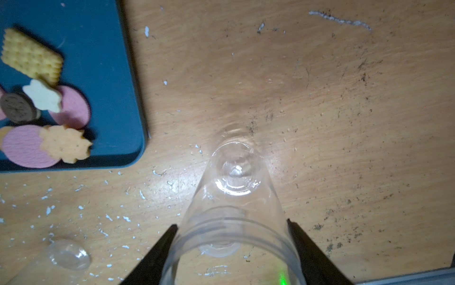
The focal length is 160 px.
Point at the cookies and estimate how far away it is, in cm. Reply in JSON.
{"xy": [64, 145], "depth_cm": 17.1}
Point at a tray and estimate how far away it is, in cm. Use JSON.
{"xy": [110, 73], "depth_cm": 16.2}
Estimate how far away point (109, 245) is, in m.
0.236
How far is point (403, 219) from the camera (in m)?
0.223
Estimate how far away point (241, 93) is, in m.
0.171
